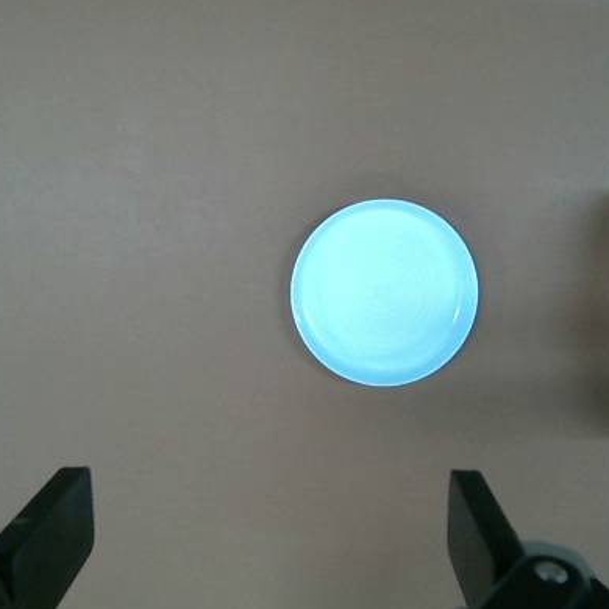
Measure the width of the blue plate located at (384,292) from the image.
Around 18.7 cm

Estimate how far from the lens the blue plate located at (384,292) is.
Around 61.4 cm

